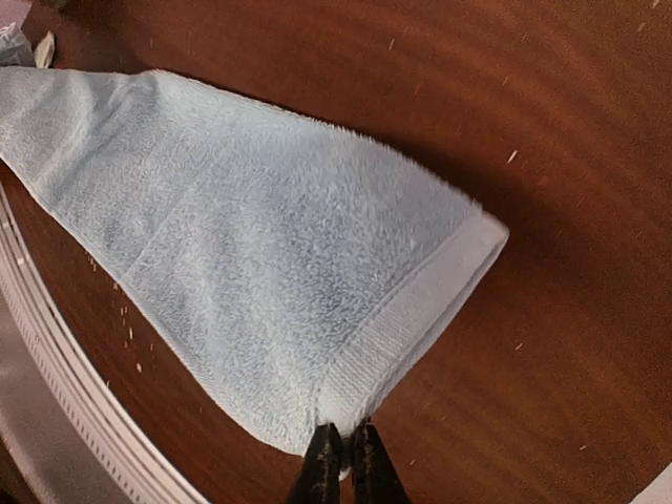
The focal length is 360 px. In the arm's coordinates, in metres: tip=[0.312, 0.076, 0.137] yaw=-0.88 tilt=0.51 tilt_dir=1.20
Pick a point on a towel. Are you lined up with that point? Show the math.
Towel: pixel (246, 181)
Spot straight below the gripper: (346, 440)
Error right in the image ≈ -0.092 m
Error up in the image ≈ 0.103 m
Image right, in the arm's axes = (cos(yaw), sin(yaw)) = (cos(-0.88), sin(-0.88)) = (0.637, -0.771)
Image up, in the arm's axes = (-sin(yaw), cos(yaw)) = (0.771, 0.637)
Move = error right × image right + error up × image up = -0.092 × (0.637, -0.771) + 0.103 × (0.771, 0.637) = (0.021, 0.137) m
Target = tip + move = (0.312, 0.076) + (0.021, 0.137) = (0.333, 0.213) m
Distance to move = √(0.021² + 0.137²) = 0.139 m
Lined up (within 0.02 m)? 0.139 ≥ 0.02, so no
